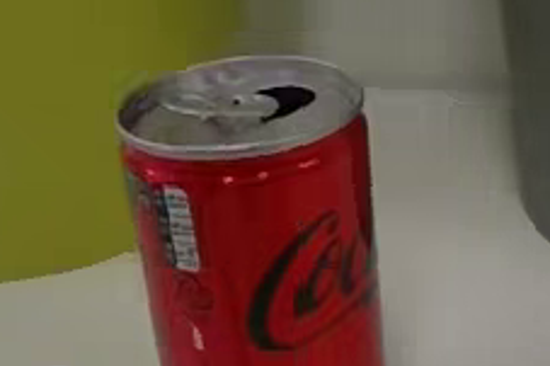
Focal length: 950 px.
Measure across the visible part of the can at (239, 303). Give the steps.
Physical size ≈ 4.8 cm
Opposite edges: (154, 318), (376, 281)
Size in pixels = √((376 - 154)² + (318 - 281)²) = 225 px
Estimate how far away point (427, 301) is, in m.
0.31
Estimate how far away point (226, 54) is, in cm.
37.5
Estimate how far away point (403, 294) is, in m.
0.32
